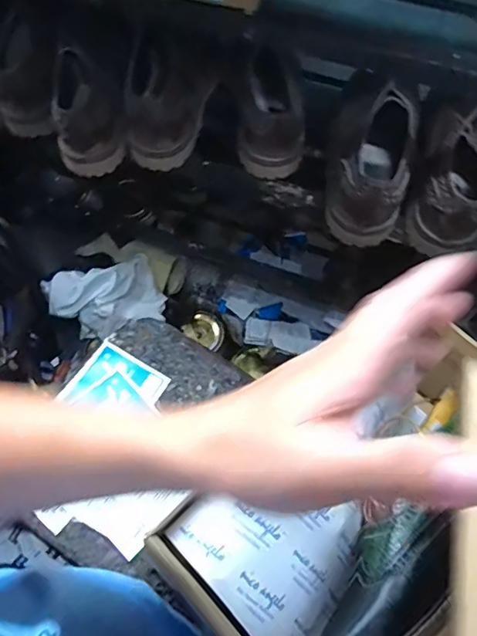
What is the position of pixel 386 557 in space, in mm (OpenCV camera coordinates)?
(111, 180, 370)

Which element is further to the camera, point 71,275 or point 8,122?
point 71,275

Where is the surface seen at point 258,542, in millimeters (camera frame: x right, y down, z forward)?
(15, 167, 367)

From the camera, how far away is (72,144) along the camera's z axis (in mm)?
623

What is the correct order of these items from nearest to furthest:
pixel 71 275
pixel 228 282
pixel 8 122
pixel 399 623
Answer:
1. pixel 399 623
2. pixel 8 122
3. pixel 71 275
4. pixel 228 282

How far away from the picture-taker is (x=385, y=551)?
37.4 cm

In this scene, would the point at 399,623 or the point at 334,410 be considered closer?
the point at 334,410

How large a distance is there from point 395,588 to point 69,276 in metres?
0.740

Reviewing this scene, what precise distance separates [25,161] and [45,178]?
0.178 ft

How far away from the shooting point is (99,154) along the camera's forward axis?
2.094 feet

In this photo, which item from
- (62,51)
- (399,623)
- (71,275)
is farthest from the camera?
(71,275)

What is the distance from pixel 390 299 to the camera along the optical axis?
22.7 cm

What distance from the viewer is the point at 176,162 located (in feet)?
2.208

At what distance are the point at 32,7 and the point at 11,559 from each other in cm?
66.0

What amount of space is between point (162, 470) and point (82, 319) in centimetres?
74.5

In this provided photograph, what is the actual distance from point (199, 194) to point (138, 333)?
1.574 feet

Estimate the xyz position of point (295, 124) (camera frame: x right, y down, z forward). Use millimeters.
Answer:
(69, -236, 601)

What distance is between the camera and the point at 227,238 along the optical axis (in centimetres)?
102.3

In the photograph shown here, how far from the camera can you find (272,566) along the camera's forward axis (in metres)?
0.365

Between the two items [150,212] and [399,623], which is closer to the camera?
[399,623]

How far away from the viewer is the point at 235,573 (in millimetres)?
356

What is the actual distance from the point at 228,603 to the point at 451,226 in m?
0.451

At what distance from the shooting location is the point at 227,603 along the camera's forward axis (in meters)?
0.350
